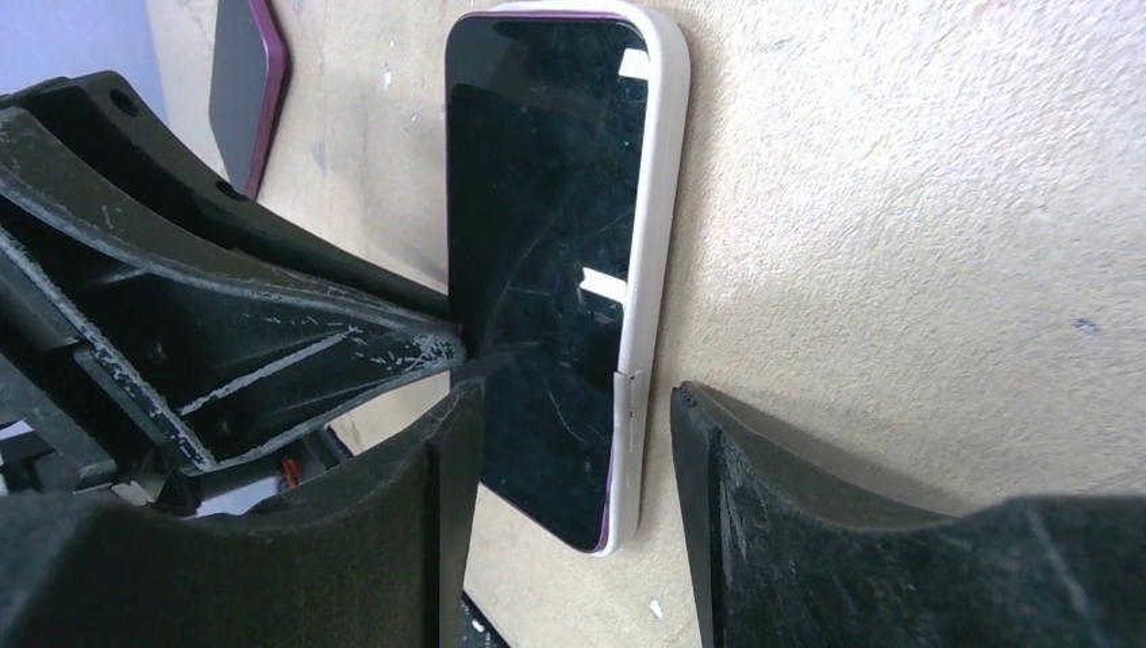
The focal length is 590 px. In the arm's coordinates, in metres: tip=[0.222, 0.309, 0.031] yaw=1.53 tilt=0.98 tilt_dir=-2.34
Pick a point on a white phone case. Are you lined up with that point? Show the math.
White phone case: pixel (670, 68)
Going straight down, the gripper lands at: (598, 385)
Offset right in the image ≈ 0.018 m
Offset up in the image ≈ 0.076 m
Image right, in the arm's axes = (cos(yaw), sin(yaw)) = (cos(1.53), sin(1.53)) = (0.041, 0.999)
Image up, in the arm's axes = (-sin(yaw), cos(yaw)) = (-0.999, 0.041)
Move = offset right × image right + offset up × image up = 0.018 × (0.041, 0.999) + 0.076 × (-0.999, 0.041) = (-0.075, 0.021) m
Goal = tip + move = (0.222, 0.309) + (-0.075, 0.021) = (0.147, 0.330) m
Length of the move = √((-0.075)² + 0.021²) = 0.078 m
Lined up (within 0.02 m)? 0.078 ≥ 0.02, so no
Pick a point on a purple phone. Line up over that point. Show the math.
Purple phone: pixel (252, 60)
Going straight down, the gripper lands at: (598, 385)
Offset right in the image ≈ -0.248 m
Offset up in the image ≈ 0.103 m
Image right, in the arm's axes = (cos(yaw), sin(yaw)) = (cos(1.53), sin(1.53)) = (0.041, 0.999)
Image up, in the arm's axes = (-sin(yaw), cos(yaw)) = (-0.999, 0.041)
Move = offset right × image right + offset up × image up = -0.248 × (0.041, 0.999) + 0.103 × (-0.999, 0.041) = (-0.113, -0.244) m
Goal = tip + move = (0.222, 0.309) + (-0.113, -0.244) = (0.109, 0.065) m
Length of the move = √((-0.113)² + (-0.244)²) = 0.269 m
Lined up already (within 0.02 m)? 0.269 ≥ 0.02, so no
